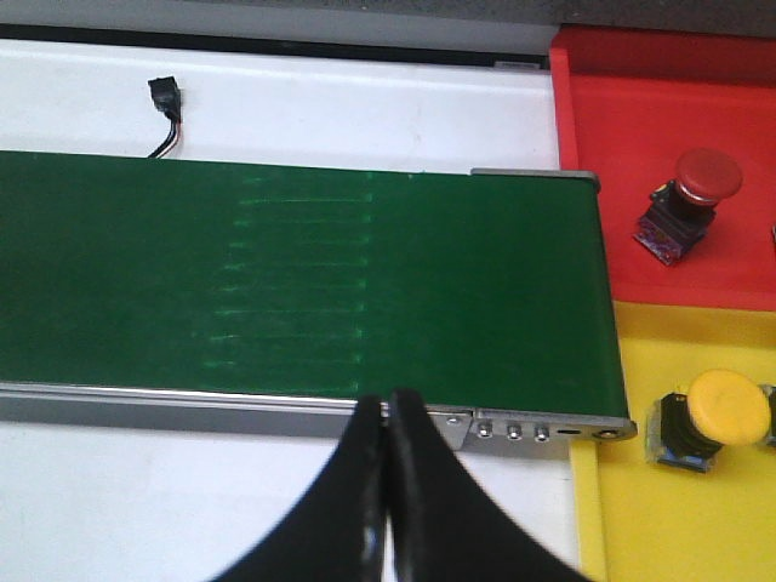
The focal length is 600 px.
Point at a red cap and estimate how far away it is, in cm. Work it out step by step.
Position in the image: (709, 176)
Endpoints: (709, 149), (709, 205)
Apparent size = 205 - 149 = 56 px
Actual size: about 3.5 cm
Distance = focal length * actual size / apparent size = 600 * 3.5 / 56 = 37.5 cm
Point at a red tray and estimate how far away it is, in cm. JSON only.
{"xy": [643, 96], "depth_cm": 49.1}
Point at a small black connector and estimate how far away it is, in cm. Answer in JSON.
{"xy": [165, 93], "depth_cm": 47.7}
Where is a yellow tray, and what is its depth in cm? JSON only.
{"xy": [656, 524], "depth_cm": 33.0}
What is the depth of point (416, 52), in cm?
51.8
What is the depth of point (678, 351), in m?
0.381
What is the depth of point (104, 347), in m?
0.312
